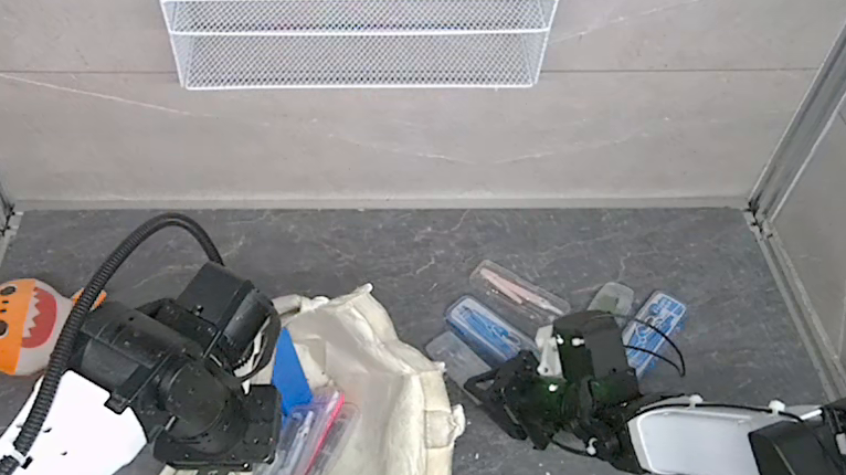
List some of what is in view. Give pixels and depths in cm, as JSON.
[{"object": "white wire mesh basket", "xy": [351, 23], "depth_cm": 102.4}]
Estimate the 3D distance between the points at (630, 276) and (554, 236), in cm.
12.2
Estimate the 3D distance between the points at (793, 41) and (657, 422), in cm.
64.9
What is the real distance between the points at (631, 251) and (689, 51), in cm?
28.8
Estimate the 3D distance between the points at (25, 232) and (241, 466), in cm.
69.9
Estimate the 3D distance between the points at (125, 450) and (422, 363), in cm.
38.5
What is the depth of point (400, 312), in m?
1.11
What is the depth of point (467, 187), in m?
1.25
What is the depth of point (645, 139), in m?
1.18
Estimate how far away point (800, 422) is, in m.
0.55
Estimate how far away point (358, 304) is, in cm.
80.9
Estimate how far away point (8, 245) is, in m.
1.21
